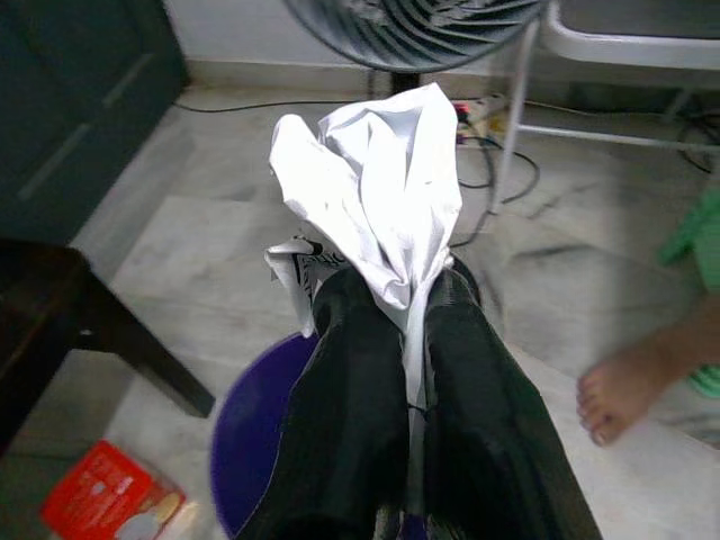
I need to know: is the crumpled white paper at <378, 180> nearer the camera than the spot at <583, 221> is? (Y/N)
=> Y
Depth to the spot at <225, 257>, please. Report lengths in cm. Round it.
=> around 98 centimetres
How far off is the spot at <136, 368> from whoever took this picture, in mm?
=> around 637 millimetres
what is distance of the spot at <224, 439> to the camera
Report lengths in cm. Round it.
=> around 49 centimetres
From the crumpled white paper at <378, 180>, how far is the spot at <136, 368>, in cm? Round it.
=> around 66 centimetres
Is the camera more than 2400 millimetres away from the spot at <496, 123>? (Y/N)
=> N
